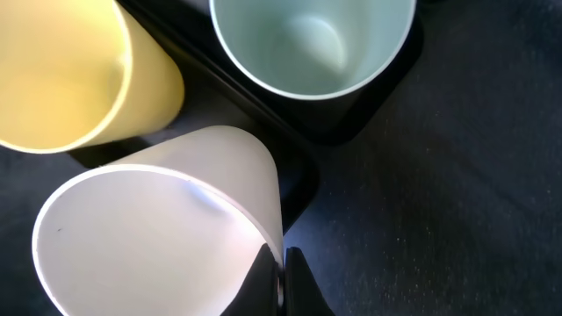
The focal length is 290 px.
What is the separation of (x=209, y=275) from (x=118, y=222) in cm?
4.2

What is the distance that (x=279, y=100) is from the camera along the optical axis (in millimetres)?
188

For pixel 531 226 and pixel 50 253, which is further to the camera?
pixel 531 226

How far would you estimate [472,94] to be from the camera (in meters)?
0.181

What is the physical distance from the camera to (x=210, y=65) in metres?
0.189

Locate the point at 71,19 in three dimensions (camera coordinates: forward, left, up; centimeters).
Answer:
(13.9, 10.1, 6.9)

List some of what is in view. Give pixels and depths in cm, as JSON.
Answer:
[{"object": "tilted cream cup", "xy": [158, 230], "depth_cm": 12.5}]

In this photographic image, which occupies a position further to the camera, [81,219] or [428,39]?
[428,39]

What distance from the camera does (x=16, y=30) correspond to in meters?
0.122

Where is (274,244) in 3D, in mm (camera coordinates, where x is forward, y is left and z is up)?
(78, 1, -23)

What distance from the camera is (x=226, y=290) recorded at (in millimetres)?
117

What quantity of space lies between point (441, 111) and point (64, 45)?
0.218 meters

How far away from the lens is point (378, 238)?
192mm

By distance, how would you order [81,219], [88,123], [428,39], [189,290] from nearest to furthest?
[81,219] < [189,290] < [88,123] < [428,39]

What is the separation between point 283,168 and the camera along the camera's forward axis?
0.628ft

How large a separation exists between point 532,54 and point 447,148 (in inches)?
2.97

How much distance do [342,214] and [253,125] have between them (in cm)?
8.3

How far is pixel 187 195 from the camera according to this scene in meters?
0.146
